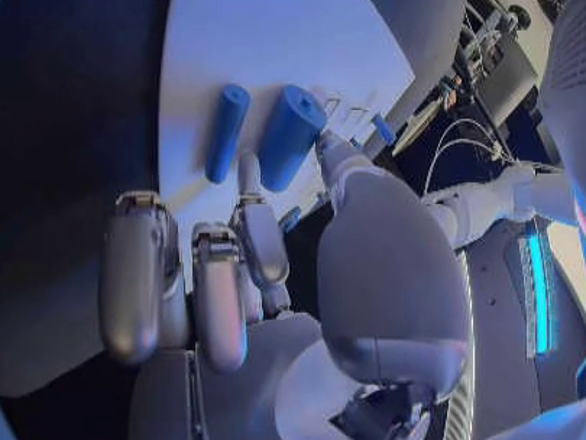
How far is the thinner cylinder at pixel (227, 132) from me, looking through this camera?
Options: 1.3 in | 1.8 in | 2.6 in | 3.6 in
3.6 in
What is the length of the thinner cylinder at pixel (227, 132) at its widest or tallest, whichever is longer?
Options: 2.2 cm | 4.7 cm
4.7 cm
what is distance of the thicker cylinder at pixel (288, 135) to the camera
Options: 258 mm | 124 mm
124 mm
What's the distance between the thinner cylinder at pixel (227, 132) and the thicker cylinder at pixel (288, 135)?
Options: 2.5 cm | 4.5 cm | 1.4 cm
4.5 cm
